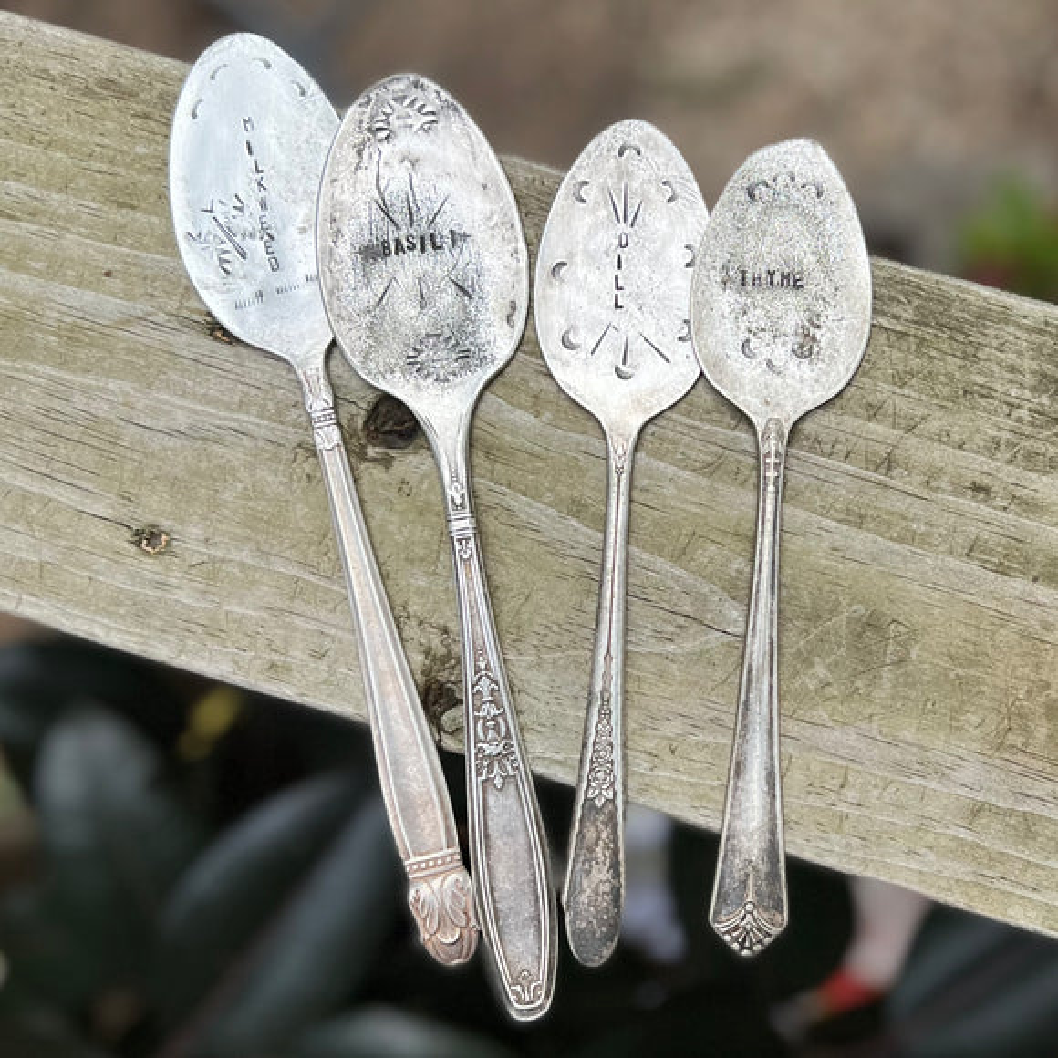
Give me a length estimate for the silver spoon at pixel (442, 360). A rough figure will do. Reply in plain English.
7 inches.
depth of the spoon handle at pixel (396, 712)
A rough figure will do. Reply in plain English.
The camera is 12 inches from the spoon handle at pixel (396, 712).
